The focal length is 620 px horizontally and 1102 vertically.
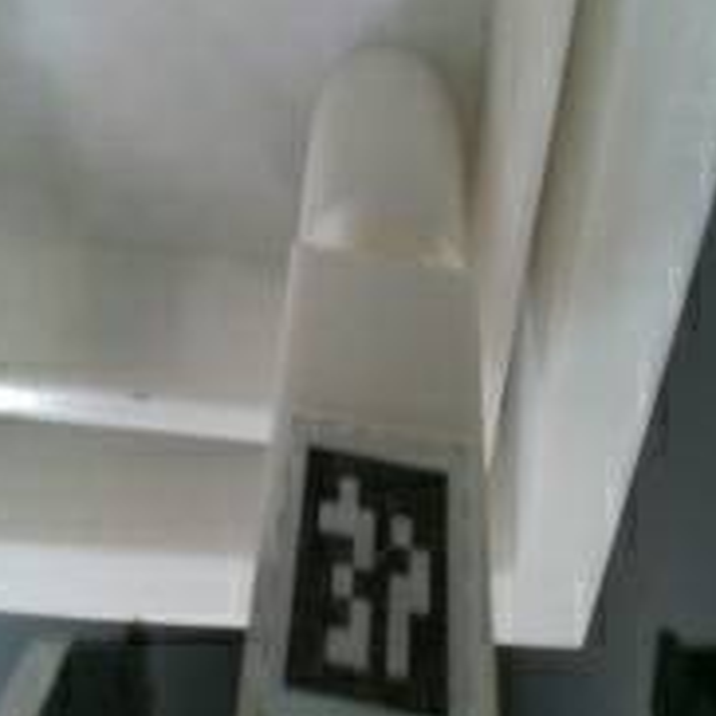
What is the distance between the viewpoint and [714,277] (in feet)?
0.481

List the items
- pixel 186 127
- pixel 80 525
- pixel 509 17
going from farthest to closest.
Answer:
pixel 80 525 > pixel 186 127 > pixel 509 17

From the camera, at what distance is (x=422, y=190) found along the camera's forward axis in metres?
0.109

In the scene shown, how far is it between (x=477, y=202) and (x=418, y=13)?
24 mm

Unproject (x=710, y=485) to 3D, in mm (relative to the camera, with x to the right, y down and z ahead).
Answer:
(102, 21, 181)

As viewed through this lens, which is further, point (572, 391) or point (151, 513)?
point (151, 513)

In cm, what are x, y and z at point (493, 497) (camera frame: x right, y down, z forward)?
(3.1, 1.8, 14.3)

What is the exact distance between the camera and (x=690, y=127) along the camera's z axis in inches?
3.73

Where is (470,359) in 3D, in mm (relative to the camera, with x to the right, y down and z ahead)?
(17, 0, 94)

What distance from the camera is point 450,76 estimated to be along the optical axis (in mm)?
123

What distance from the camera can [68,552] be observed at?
0.523 feet

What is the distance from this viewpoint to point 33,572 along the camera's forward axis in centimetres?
16.4

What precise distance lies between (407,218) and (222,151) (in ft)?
0.156

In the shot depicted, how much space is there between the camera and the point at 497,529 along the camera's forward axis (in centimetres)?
14.7

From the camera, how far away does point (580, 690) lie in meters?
0.238

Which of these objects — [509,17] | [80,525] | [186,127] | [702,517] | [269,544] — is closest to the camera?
[269,544]

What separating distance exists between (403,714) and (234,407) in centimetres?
6.8

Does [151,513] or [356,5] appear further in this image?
[151,513]

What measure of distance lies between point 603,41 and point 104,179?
103mm

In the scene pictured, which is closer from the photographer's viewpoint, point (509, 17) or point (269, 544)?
point (269, 544)

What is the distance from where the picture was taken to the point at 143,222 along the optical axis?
0.142 meters

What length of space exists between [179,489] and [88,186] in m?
0.049
